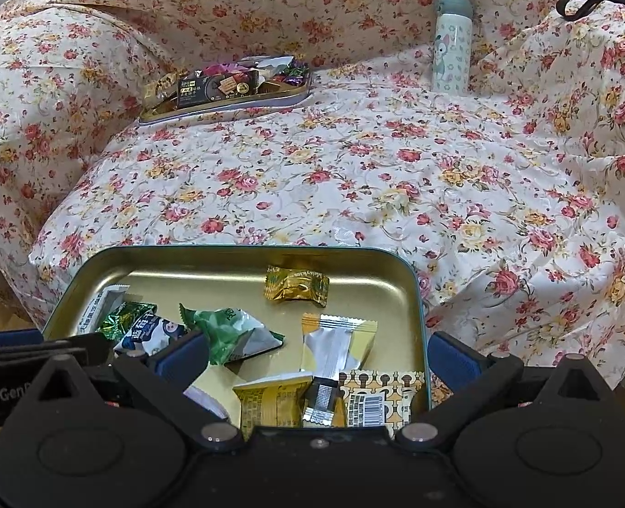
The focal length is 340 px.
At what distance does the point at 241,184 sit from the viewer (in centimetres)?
37.9

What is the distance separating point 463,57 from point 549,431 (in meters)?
0.594

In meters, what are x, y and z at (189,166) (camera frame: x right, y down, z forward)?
(-0.165, -0.116, 0.426)

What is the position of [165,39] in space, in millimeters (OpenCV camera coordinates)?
(-316, -451, 572)

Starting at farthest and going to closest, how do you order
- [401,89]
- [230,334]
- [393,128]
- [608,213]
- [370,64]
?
[370,64] → [401,89] → [393,128] → [608,213] → [230,334]

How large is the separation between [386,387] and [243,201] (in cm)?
24.0

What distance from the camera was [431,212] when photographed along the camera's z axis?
311 mm

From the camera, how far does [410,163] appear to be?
0.374 metres

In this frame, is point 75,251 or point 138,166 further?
point 138,166

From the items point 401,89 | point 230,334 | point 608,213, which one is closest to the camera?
point 230,334

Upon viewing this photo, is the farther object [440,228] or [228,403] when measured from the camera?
[440,228]

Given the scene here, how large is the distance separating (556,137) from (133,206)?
0.555 m

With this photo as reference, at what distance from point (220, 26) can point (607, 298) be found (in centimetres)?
75.7

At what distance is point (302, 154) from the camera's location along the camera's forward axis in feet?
1.339

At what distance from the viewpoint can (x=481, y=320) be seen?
267 mm

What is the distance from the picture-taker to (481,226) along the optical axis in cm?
29.3

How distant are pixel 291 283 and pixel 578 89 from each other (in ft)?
1.397

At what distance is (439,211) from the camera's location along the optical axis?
314 millimetres

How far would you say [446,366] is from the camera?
0.358 feet

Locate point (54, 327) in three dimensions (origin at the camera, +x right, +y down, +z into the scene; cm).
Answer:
(-23.9, 6.8, 24.5)

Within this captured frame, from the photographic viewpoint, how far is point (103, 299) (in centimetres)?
26.8

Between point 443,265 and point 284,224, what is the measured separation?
0.483 ft

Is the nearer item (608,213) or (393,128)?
(608,213)
